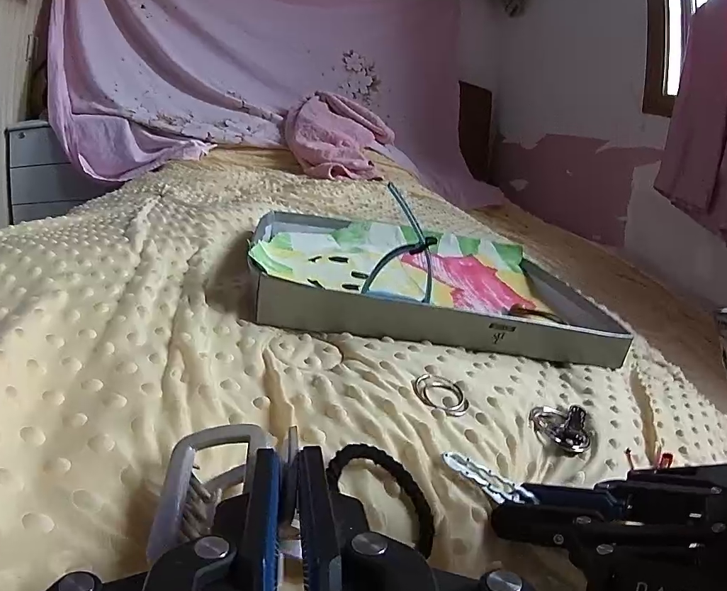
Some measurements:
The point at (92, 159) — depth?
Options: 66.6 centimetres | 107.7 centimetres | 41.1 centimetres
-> 107.7 centimetres
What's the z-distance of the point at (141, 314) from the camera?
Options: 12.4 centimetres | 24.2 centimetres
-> 24.2 centimetres
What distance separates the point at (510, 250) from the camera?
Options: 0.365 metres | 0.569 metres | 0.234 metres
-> 0.569 metres
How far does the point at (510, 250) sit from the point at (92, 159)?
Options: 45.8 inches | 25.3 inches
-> 45.8 inches
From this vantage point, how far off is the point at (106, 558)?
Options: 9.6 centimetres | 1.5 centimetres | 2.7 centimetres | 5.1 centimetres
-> 9.6 centimetres
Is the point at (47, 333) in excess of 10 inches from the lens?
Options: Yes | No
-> No
